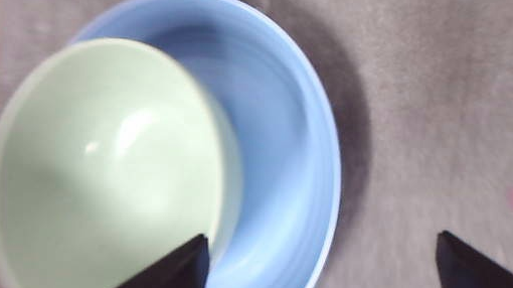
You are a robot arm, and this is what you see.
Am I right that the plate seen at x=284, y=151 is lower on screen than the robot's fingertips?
no

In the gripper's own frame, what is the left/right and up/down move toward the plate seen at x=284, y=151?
0.8 inches left / 0.8 inches down

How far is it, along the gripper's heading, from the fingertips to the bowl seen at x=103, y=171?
approximately 5.6 inches

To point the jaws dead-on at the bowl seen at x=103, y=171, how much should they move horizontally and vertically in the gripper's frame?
5.2 inches left / 1.8 inches down

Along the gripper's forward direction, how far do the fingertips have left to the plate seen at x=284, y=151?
approximately 4.6 inches

